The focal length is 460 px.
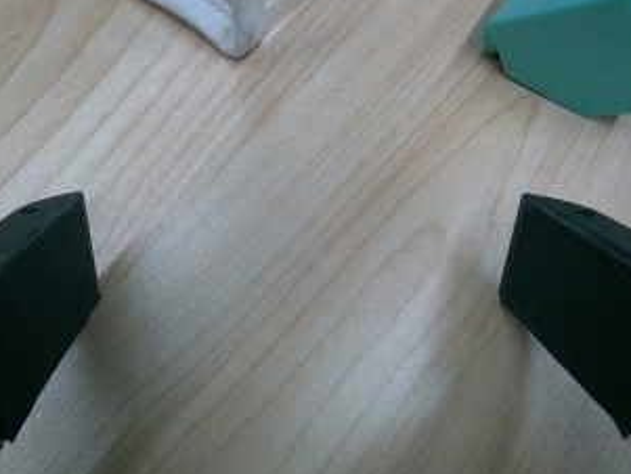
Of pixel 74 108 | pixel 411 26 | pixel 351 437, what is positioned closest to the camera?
pixel 351 437

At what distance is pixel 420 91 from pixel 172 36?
0.07 metres

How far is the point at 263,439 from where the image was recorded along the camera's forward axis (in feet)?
0.29

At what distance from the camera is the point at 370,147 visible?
114mm

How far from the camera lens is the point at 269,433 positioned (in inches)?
3.45

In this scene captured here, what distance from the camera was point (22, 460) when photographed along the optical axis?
8.0 cm

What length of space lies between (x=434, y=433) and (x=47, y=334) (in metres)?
0.07

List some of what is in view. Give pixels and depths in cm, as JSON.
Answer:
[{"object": "teal brick", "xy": [585, 45], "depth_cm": 11.0}]

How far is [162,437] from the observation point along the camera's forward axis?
85 mm

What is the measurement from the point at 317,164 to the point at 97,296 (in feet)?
0.19

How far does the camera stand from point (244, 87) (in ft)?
0.38

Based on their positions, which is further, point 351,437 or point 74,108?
point 74,108

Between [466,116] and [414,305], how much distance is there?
0.173ft

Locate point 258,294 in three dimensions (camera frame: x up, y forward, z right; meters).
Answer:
(-0.012, 0.097, -0.012)

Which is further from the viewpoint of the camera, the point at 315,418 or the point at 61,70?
the point at 61,70

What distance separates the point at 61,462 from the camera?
0.266ft

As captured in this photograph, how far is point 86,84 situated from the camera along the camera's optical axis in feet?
0.37

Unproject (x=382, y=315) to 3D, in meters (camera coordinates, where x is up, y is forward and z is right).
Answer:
(-0.017, 0.099, 0.014)
